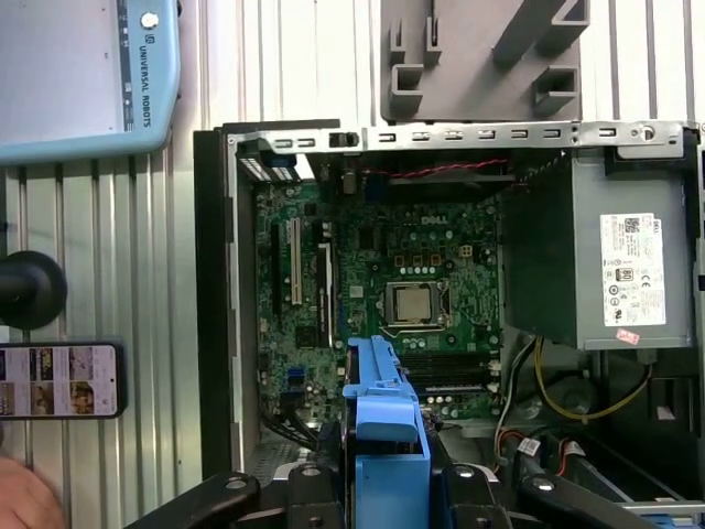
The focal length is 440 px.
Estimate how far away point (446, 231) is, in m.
0.44
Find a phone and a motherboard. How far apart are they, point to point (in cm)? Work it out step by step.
Phone: at (60, 379), depth ~ 44.8 cm
Motherboard: at (350, 267), depth ~ 44.2 cm
Difference in the image plane ~ 32.4 cm
Depth difference = 44.8 - 44.2 = 0.6 cm
Straight-line distance = sqrt(difference in the image plane**2 + depth difference**2) = sqrt(32.4**2 + 0.6**2) = 32.4 cm
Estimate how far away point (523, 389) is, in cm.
44.6
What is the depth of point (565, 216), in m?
0.31
